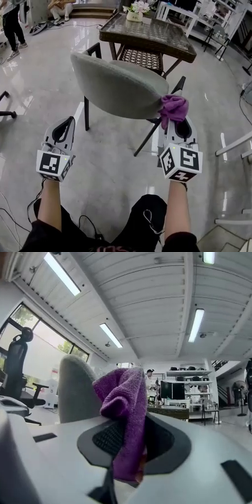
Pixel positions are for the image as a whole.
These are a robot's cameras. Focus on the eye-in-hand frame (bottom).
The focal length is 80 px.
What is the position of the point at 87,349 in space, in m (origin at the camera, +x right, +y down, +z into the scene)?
(-1.914, -1.341, 3.834)

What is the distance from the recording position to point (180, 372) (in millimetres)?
2932

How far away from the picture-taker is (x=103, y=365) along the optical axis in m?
4.836

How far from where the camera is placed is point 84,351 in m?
3.925

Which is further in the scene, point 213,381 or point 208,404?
point 213,381

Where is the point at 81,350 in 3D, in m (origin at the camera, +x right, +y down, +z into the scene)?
(-2.183, -1.279, 3.789)

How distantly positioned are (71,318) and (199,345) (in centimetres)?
509.4

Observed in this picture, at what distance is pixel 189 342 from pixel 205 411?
259.0 centimetres

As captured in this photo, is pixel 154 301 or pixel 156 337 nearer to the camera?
pixel 154 301

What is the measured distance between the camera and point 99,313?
2.132 metres

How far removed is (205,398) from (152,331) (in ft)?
11.034

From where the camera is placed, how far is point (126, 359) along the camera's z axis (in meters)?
4.543

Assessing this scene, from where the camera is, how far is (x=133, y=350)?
359.7cm

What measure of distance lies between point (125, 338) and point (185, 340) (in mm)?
2307

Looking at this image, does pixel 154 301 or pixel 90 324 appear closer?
pixel 154 301

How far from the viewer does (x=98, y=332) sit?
2.997m

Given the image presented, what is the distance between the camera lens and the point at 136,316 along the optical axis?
2044 millimetres

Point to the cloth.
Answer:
(124, 413)
